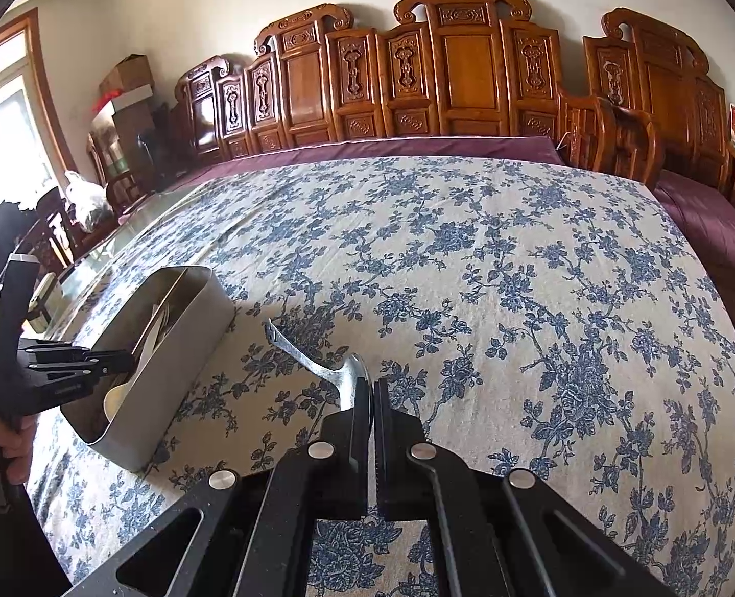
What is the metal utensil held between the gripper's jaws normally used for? Scooping and eating food
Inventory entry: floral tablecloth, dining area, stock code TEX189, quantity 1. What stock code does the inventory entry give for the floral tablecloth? The stock code for the floral tablecloth is TEX189.
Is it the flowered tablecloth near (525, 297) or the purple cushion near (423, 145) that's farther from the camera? As for the flowered tablecloth near (525, 297) and the purple cushion near (423, 145), the farther away is the purple cushion.
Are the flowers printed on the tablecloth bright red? No, the flowers printed on the tablecloth are blue.
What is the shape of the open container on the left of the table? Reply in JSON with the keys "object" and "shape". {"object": "open container", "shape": "rectangular"}
